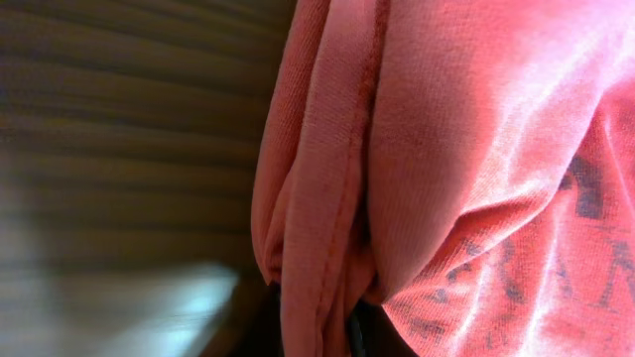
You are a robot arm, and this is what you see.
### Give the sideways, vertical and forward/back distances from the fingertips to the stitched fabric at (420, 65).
right 31 millimeters, up 60 millimeters, forward 32 millimeters

